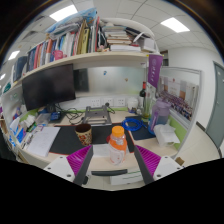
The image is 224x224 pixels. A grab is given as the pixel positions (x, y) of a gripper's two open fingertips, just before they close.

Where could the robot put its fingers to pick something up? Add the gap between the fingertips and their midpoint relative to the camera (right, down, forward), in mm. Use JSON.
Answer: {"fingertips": [[107, 132], [127, 143]], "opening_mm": 87, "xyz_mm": [15, 88, 285]}

